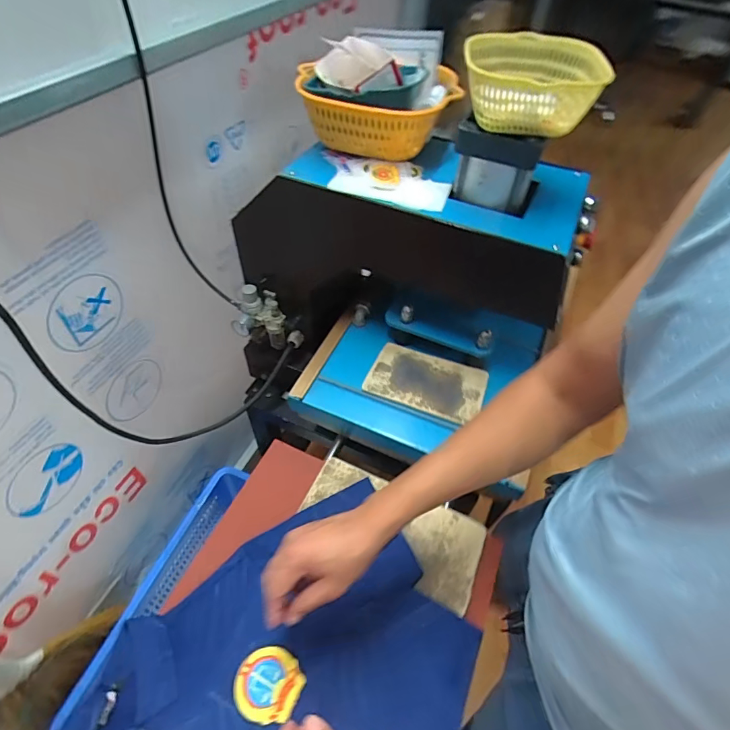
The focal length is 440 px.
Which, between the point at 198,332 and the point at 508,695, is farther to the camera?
the point at 198,332

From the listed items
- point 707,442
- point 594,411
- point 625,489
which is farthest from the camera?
point 594,411

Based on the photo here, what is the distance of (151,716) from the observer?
51.0 centimetres

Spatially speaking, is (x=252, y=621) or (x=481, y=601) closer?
(x=252, y=621)

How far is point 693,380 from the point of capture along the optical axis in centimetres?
25.4

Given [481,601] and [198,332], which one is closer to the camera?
[481,601]

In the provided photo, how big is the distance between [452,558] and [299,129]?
949 mm

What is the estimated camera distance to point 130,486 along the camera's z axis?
96.0cm

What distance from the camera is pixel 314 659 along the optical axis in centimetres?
55.3

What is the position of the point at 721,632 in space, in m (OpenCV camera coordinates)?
(0.175, 0.132, 0.216)

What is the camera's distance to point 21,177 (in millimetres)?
526

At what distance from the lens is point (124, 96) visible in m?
0.582

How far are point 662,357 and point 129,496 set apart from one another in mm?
1018

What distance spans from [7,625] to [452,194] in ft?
3.421

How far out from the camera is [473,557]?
2.094 ft

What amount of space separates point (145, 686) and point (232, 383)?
0.620 m

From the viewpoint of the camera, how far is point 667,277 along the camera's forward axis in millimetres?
296

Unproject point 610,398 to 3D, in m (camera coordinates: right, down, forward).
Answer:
(0.253, 0.034, 0.452)

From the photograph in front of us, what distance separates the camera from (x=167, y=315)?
2.841 ft

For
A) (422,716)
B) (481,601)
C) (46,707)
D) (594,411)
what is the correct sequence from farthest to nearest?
(46,707) → (481,601) → (422,716) → (594,411)

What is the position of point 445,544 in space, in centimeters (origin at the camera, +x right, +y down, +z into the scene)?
(11.8, 26.4, 64.6)

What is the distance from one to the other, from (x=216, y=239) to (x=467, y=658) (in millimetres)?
844

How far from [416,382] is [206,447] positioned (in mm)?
679
